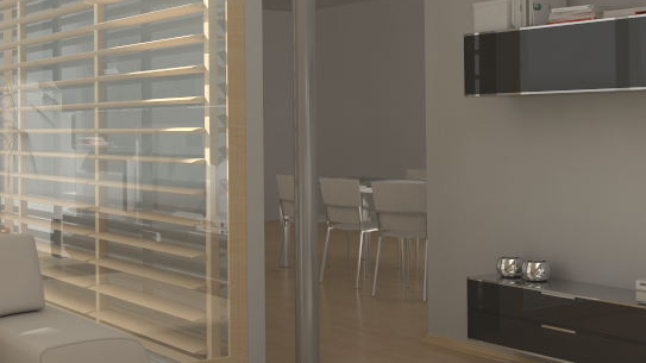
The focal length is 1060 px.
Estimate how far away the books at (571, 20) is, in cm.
476.4
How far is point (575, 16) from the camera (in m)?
4.763
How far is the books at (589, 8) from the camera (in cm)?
476.9
